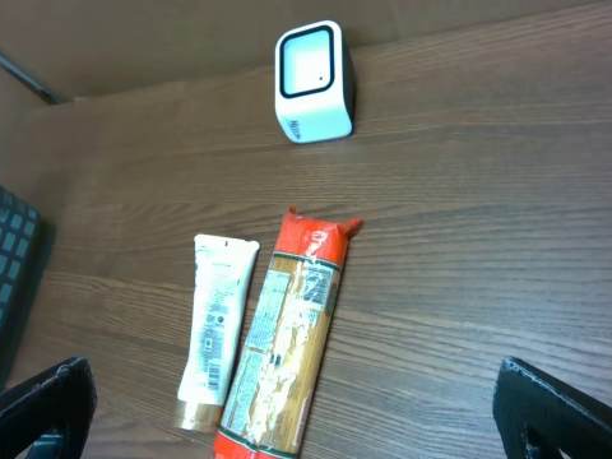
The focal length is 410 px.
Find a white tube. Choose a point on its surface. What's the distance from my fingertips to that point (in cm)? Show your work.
Where the fingertips would meet: pixel (291, 379), depth ≈ 9.5 cm
White tube: pixel (226, 255), depth ≈ 46.8 cm
Ahead = object depth − fingertip depth = 46.8 − 9.5 = 37.3 cm
Right of the fingertips ≈ -7.4 cm
Down from the fingertips ≈ -0.3 cm
Straight-line distance = √(ahead² + right² + down²) = √(37.3² + (-7.4)² + (-0.3)²) = 38.0 cm
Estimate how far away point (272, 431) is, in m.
0.372
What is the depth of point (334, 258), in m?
0.424
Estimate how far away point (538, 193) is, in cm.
39.4
